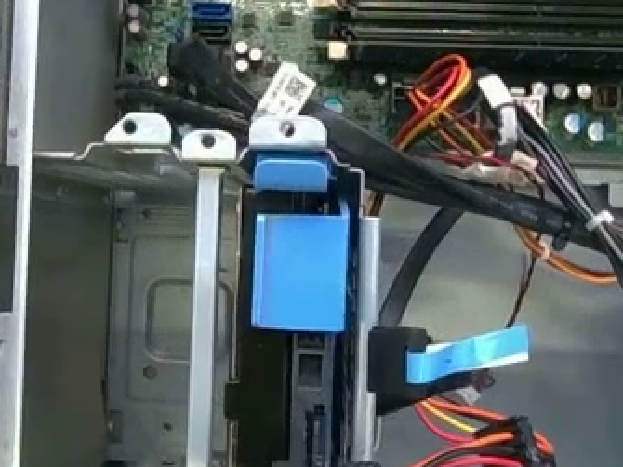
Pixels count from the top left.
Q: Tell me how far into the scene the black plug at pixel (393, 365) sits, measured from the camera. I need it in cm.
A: Around 15.3 cm
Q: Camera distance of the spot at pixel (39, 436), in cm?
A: Around 22.4 cm
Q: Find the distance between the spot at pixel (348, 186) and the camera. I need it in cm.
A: Around 17.8 cm
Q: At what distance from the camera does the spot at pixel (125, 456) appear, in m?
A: Around 0.325 m
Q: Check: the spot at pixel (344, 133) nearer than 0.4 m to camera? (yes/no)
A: Yes
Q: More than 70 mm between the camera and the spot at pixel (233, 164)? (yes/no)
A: Yes
